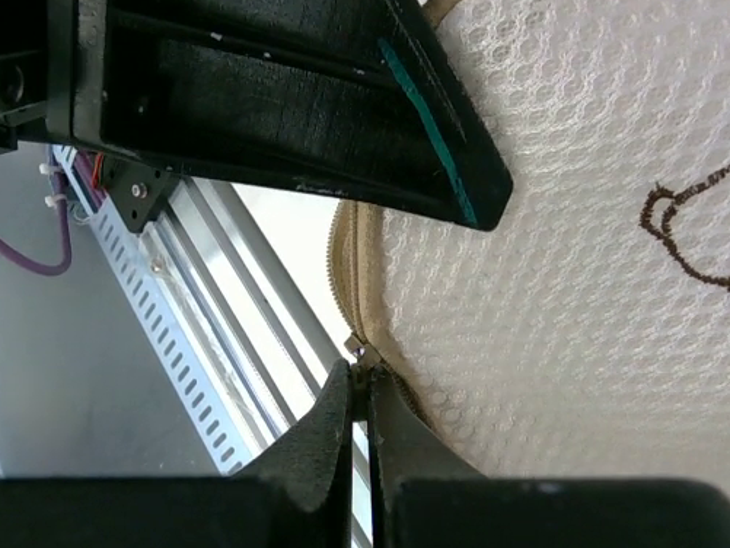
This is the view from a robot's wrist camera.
Q1. Give the range difference of the point at [150, 433] relative to the point at [536, 244].
Options: 116.2cm | 58.8cm | 29.7cm | 229.8cm
A1. 29.7cm

Q2. Measure how much further back the point at [142, 213] is relative to the point at [462, 375].
Options: 44.9cm | 25.9cm
A2. 25.9cm

Q3. How far does the point at [433, 417] lie from the point of view of this shot?
Options: 29.4cm | 59.7cm | 14.5cm | 121.3cm
A3. 14.5cm

Q4. Out of the point at [397, 178] and the point at [127, 372], which one is the farther away?
Options: the point at [127, 372] | the point at [397, 178]
A4. the point at [127, 372]

Q5. how far is it the point at [462, 375] to the point at [433, 417]
A5. 1.4cm.

Q6. Please compute the straight-line distance between the point at [142, 213] and the point at [150, 433].
Options: 32.4cm | 16.7cm | 62.8cm
A6. 16.7cm

